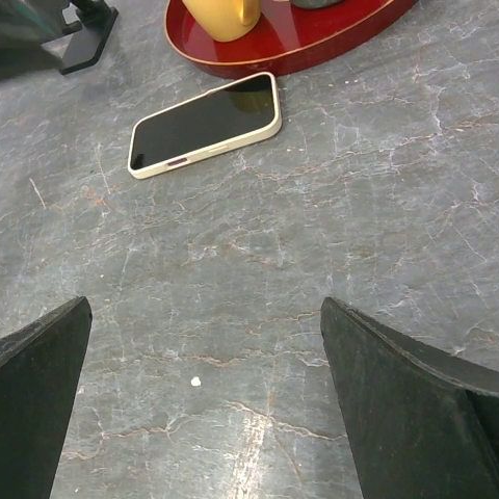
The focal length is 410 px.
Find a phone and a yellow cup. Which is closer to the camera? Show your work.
Phone: pixel (236, 114), depth ≈ 36.0 cm
Yellow cup: pixel (227, 20), depth ≈ 40.6 cm
Compare the depths: 36.0 < 40.6
Closer to the camera: phone
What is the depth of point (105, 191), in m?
0.409
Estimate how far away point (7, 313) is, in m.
0.389
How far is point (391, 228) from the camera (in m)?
0.263
